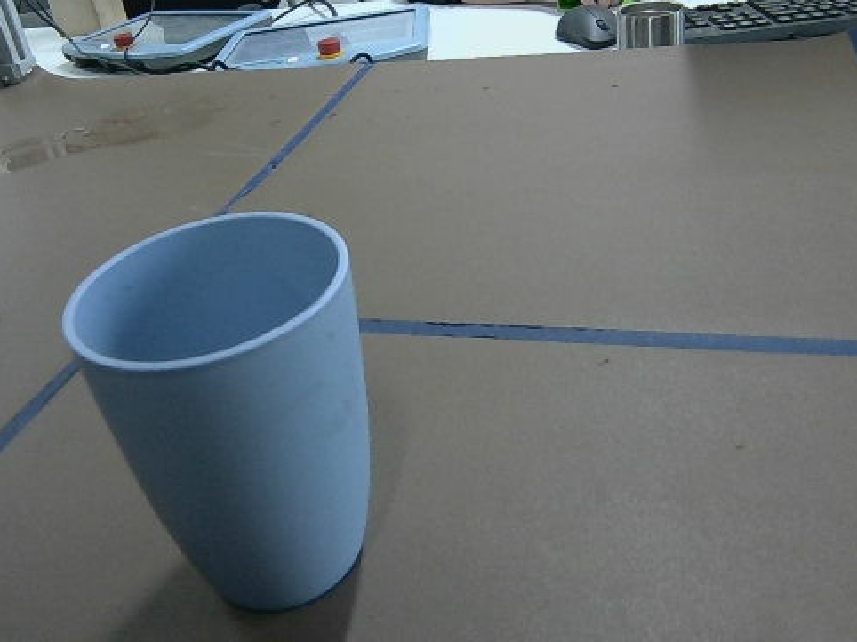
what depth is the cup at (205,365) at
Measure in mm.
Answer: ~193 mm
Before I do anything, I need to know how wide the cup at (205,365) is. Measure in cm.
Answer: ~6.8 cm
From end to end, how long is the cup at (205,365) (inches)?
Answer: ~4.7 in
